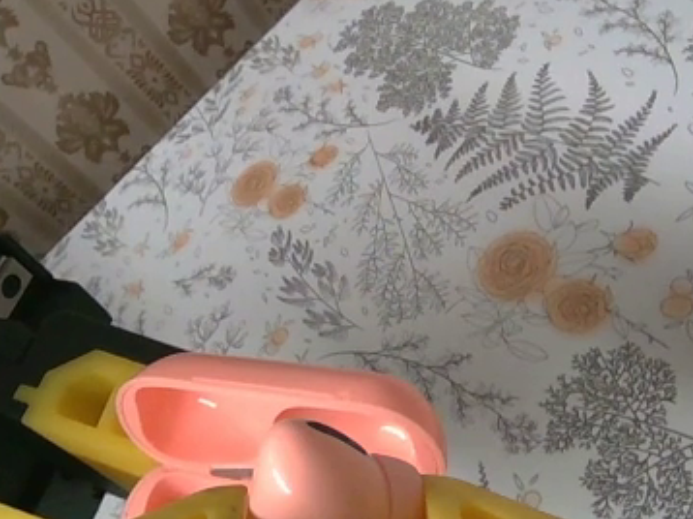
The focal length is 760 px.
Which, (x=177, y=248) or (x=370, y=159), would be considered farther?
(x=177, y=248)

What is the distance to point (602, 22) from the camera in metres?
0.45

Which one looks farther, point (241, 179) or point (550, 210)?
point (241, 179)

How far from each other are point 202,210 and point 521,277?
25.8 centimetres

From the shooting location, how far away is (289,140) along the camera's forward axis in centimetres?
53.8

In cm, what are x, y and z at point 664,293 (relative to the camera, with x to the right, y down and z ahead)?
(13.8, 1.4, 33.3)

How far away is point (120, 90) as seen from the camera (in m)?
0.68

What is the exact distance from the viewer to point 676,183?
0.36 m

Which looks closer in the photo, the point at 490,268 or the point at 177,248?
the point at 490,268

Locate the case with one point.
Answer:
(277,411)

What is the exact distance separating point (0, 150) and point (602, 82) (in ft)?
1.62

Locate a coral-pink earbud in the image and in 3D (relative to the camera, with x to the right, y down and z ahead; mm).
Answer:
[326,494], at (-2, 25, 80)

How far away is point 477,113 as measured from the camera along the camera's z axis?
455 mm

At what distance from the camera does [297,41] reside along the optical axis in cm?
60.9

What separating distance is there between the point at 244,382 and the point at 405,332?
0.888 feet

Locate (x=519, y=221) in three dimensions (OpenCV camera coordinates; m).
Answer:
(0.089, -0.020, 0.394)

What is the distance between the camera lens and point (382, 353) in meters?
0.39

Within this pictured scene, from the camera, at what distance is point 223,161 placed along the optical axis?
564 mm
